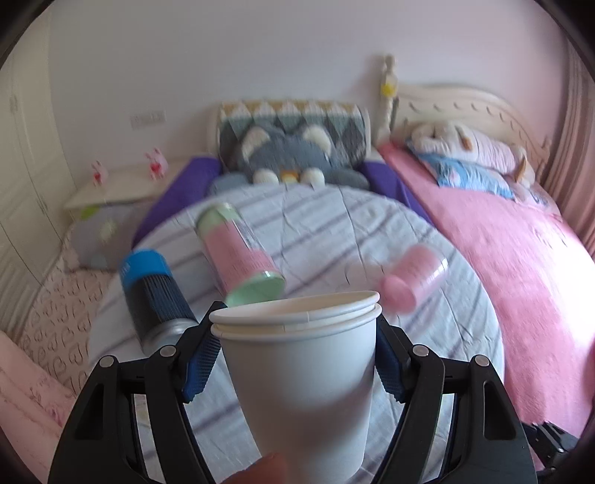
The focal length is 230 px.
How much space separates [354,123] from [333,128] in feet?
0.364

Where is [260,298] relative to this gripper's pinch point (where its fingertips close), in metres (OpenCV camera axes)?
(-0.033, 0.019, 0.098)

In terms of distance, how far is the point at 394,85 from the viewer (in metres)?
0.841

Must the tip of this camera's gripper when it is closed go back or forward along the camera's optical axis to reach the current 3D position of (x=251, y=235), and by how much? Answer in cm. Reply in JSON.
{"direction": "forward", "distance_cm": 12.2}

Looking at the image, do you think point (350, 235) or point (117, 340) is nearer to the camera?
point (117, 340)

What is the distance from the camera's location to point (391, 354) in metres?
0.074

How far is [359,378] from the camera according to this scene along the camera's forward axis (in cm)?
7.6

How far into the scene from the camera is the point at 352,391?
2.94 inches

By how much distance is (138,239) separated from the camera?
21.87 inches

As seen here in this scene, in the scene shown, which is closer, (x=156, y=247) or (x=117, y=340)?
(x=117, y=340)

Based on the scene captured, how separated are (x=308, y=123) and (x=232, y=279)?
895mm

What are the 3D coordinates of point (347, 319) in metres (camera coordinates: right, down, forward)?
(0.019, 0.025, 0.073)

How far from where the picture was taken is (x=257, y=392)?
0.072 metres

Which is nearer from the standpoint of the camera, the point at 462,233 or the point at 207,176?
the point at 462,233

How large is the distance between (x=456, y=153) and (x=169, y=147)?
5.151 ft

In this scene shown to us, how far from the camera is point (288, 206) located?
395 mm

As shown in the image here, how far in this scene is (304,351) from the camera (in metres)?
0.068

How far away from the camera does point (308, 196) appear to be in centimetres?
42.1

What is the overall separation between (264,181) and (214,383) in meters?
0.761

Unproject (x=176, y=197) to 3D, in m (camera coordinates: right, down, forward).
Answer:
(-0.391, -0.159, 0.690)

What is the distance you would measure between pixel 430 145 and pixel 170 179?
1292 mm

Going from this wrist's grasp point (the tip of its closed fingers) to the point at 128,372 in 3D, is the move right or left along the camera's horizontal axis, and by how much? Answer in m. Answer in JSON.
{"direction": "left", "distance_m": 0.062}

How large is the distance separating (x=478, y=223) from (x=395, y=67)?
0.856 metres

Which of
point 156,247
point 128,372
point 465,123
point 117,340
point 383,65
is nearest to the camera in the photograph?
point 128,372

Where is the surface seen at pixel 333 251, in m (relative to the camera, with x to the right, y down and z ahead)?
(0.056, 0.009, 0.317)

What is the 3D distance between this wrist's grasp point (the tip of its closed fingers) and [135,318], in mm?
158

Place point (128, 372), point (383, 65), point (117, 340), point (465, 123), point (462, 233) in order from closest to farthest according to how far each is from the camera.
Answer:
1. point (128, 372)
2. point (117, 340)
3. point (462, 233)
4. point (383, 65)
5. point (465, 123)
